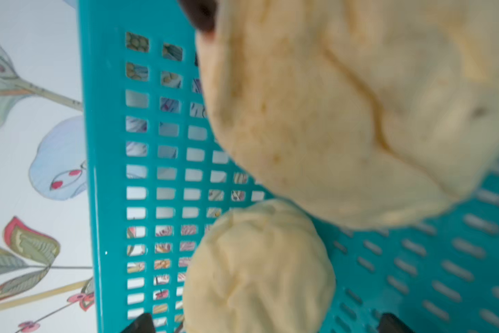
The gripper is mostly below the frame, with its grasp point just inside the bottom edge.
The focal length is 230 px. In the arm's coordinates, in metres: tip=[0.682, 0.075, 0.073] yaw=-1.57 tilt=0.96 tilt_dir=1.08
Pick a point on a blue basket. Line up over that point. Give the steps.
Blue basket: at (107, 143)
Going straight down, the gripper lands at: (267, 329)
Error right in the picture ≈ -0.056 m
Error up in the picture ≈ 0.072 m
Picture right, in the arm's axes = (cos(yaw), sin(yaw)) = (cos(-1.57), sin(-1.57)) = (0.001, -1.000)
Picture up, in the arm's axes = (-sin(yaw), cos(yaw)) = (1.000, 0.001)
Move = error right · picture right + error up · picture up = -0.056 · (0.001, -1.000) + 0.072 · (1.000, 0.001) = (0.072, 0.056) m
Goal = tip + move = (0.682, 0.075) + (0.072, 0.056) = (0.754, 0.131) m
Length of the move = √(0.072² + 0.056²) = 0.091 m
Lined up already (within 0.02 m)? 0.091 ≥ 0.02, so no
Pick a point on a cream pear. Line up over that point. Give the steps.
Cream pear: at (257, 281)
Going straight down, the gripper lands at: (267, 329)
Error right in the picture ≈ 0.004 m
Error up in the picture ≈ 0.022 m
Picture right, in the arm's axes = (cos(yaw), sin(yaw)) = (cos(-1.57), sin(-1.57)) = (0.001, -1.000)
Picture up, in the arm's axes = (-sin(yaw), cos(yaw)) = (1.000, 0.001)
Move = error right · picture right + error up · picture up = 0.004 · (0.001, -1.000) + 0.022 · (1.000, 0.001) = (0.022, -0.004) m
Goal = tip + move = (0.682, 0.075) + (0.022, -0.004) = (0.704, 0.071) m
Length of the move = √(0.022² + (-0.004)²) = 0.022 m
Lined up already (within 0.02 m)? 0.022 ≥ 0.02, so no
